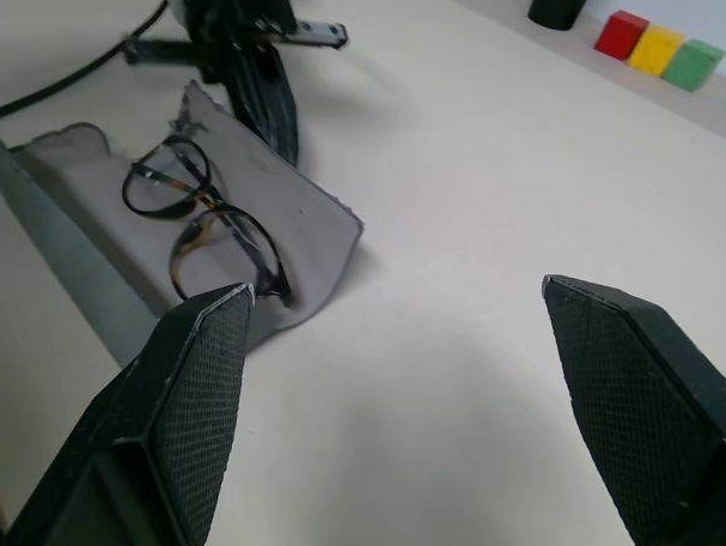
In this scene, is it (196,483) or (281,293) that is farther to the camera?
(281,293)

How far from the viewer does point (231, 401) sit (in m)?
0.087

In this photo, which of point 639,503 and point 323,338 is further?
point 323,338

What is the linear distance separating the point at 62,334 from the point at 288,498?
11.6 cm

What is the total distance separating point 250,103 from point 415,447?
0.632 ft

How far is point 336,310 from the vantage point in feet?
0.748

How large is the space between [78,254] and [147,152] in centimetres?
9.6

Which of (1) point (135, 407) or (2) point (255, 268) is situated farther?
(2) point (255, 268)

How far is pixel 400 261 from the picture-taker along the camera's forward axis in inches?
10.12

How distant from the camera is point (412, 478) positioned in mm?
177

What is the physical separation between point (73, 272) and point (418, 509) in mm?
179

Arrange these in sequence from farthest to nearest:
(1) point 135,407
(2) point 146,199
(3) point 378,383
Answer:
1. (2) point 146,199
2. (3) point 378,383
3. (1) point 135,407

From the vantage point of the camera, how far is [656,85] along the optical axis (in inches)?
20.87

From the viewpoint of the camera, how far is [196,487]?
0.069 metres

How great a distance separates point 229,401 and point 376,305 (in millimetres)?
152

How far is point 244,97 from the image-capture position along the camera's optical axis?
0.256 meters

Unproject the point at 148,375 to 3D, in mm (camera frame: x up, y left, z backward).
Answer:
(-14, 29, -64)

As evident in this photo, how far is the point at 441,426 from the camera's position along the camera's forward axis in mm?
192

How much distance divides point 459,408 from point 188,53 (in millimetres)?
235

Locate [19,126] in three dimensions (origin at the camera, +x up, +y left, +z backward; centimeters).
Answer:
(8.9, 20.8, -28.0)

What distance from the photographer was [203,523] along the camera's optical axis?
0.235 feet

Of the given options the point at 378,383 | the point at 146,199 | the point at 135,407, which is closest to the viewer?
the point at 135,407

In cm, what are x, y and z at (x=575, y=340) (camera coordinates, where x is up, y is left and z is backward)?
(-1.3, -4.0, -8.9)
